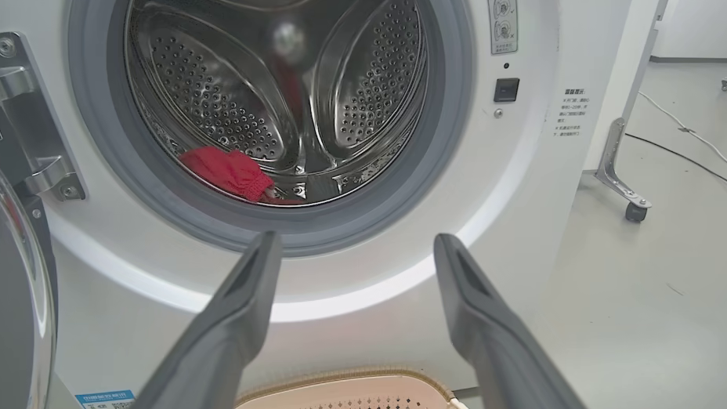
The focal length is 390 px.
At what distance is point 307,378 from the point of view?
44.9 cm

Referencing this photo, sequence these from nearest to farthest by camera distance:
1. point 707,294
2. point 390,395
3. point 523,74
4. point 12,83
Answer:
1. point 12,83
2. point 523,74
3. point 390,395
4. point 707,294

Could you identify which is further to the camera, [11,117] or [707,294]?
[707,294]

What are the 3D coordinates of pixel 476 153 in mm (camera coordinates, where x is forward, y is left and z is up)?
(356, -106, 47)

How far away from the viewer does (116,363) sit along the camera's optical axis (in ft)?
1.307

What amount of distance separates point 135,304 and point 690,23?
10.949ft

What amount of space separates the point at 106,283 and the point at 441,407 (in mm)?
355

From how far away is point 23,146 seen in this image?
0.885 feet

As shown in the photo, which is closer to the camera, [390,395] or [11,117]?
[11,117]

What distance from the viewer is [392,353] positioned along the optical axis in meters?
0.461

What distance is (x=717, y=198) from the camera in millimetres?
1050

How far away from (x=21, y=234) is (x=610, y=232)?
1.062 meters

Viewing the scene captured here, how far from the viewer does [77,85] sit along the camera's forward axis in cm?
27.2

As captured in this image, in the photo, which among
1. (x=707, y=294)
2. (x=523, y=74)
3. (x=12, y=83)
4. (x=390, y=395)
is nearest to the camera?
(x=12, y=83)

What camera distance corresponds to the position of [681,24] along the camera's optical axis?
2378 millimetres

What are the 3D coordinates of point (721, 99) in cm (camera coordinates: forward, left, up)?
(188.3, -185.6, 54.3)

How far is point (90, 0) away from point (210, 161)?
0.633 feet

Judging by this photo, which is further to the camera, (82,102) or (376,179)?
(376,179)

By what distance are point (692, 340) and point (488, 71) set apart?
664 millimetres

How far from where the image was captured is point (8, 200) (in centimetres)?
16.8

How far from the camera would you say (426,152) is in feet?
1.138

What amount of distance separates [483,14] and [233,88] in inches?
17.48

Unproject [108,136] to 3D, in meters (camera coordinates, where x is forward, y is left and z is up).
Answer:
(0.295, 0.201, 0.053)
